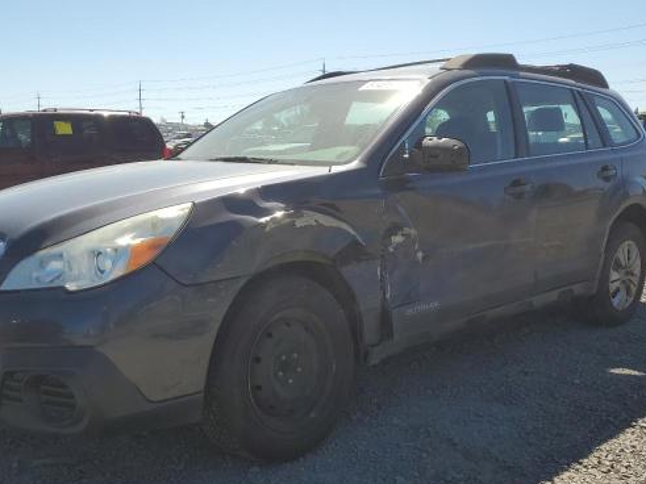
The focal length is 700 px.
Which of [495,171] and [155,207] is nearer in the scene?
[155,207]

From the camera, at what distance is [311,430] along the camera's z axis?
297 centimetres

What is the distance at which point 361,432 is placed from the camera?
3.28 meters

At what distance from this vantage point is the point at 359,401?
3647mm

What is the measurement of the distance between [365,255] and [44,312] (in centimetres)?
139

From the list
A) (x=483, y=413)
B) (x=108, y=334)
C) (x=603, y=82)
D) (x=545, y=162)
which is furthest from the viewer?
(x=603, y=82)

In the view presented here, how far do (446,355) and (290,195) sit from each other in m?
1.98

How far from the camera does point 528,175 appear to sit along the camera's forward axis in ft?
13.3

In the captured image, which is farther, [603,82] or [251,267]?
[603,82]

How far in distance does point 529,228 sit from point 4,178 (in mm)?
9469

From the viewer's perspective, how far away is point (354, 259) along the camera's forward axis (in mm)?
3078

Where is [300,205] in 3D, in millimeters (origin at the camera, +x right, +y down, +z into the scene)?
(-94, -150, 2909)

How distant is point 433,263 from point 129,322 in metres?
1.62

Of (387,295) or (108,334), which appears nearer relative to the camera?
(108,334)

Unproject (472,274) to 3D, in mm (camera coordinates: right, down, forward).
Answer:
(783, 170, 3685)

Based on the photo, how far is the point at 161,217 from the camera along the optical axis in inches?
101

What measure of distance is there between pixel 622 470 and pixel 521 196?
159 cm

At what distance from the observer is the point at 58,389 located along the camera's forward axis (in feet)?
7.88

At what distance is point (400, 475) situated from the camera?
9.43 ft

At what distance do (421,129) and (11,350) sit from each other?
7.07ft

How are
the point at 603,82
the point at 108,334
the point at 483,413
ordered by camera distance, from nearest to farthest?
1. the point at 108,334
2. the point at 483,413
3. the point at 603,82

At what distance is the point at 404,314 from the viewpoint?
10.9ft

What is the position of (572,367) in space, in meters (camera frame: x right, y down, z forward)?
(1.50, 0.76, 4.24)
